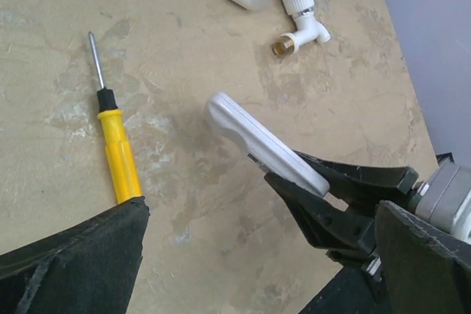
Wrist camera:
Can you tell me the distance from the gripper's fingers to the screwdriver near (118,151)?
Distance from the claw tips to the screwdriver near (118,151) is estimated at 0.184 m.
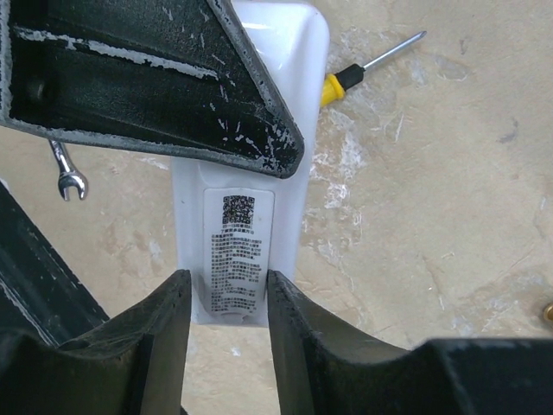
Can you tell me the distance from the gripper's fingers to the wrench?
Distance from the claw tips to the wrench is estimated at 0.213 m.
